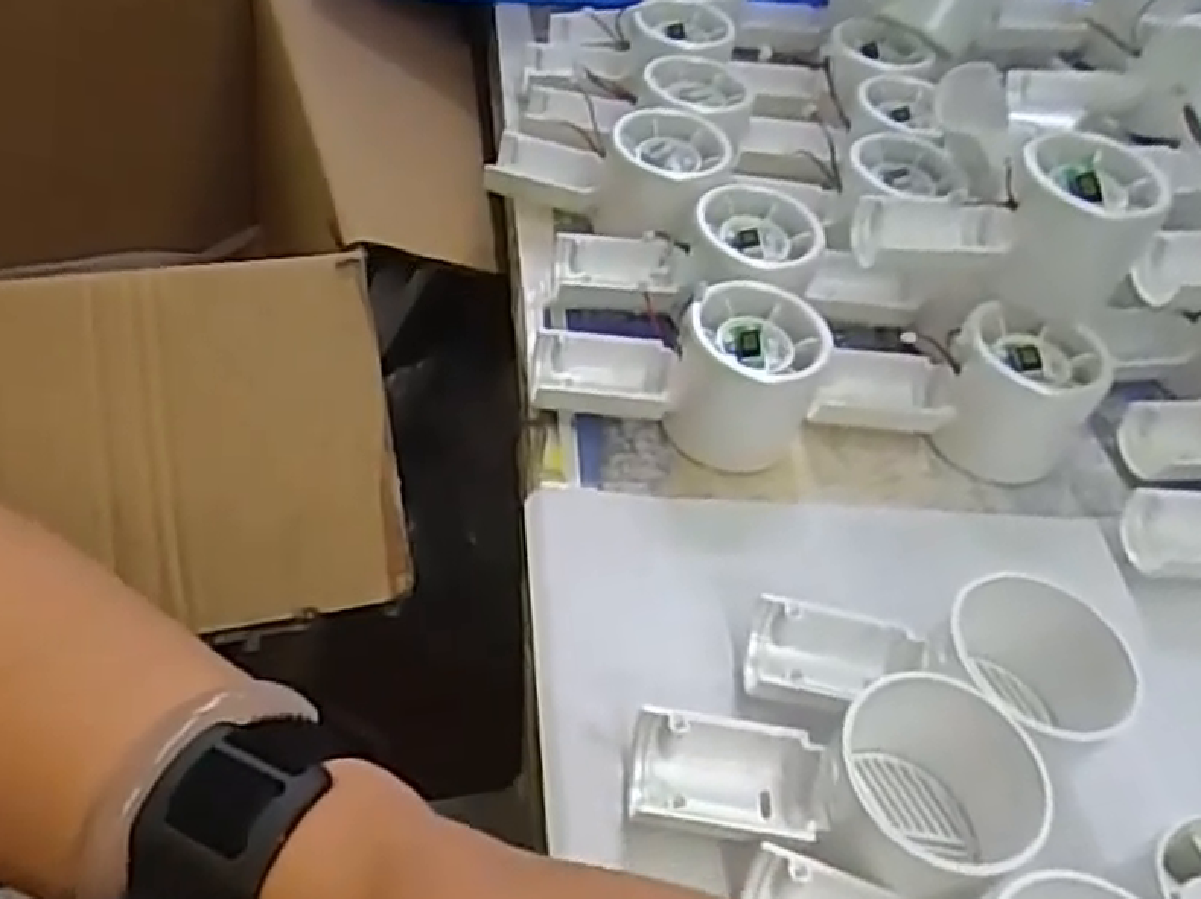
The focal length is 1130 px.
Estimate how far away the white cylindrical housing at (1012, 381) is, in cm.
47.2
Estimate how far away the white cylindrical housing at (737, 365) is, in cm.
46.6
